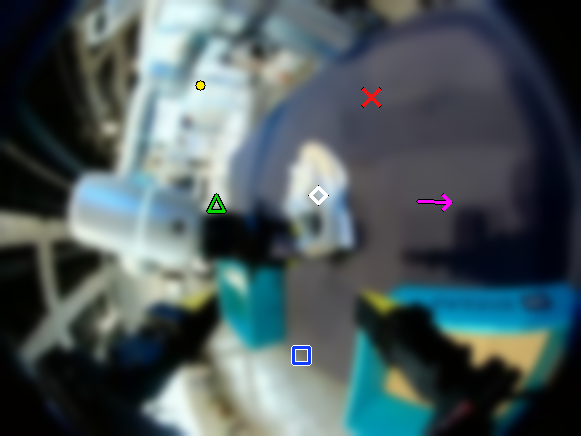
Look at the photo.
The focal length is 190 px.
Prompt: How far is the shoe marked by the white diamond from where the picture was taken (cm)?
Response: 39.0

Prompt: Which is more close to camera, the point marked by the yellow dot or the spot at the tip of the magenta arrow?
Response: spot at the tip of the magenta arrow

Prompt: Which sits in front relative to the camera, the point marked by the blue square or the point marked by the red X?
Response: point marked by the red X

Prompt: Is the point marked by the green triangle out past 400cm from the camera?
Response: no

